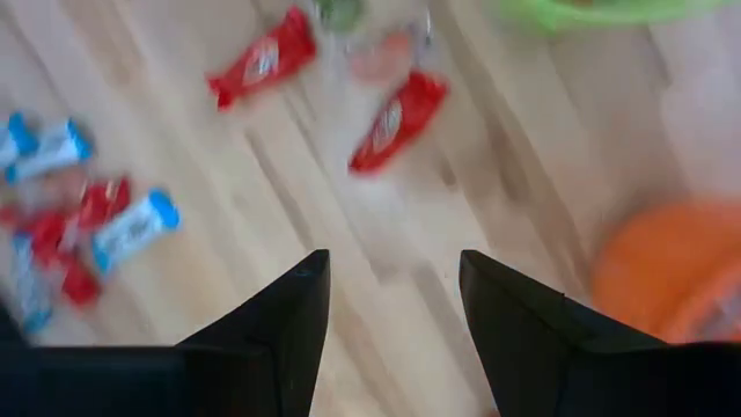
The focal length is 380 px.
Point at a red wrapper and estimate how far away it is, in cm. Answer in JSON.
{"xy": [276, 56], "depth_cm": 26.3}
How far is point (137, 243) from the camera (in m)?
0.324
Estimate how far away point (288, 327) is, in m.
0.063
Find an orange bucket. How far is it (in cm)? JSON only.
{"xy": [667, 266], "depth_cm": 16.7}
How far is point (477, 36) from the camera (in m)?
0.249
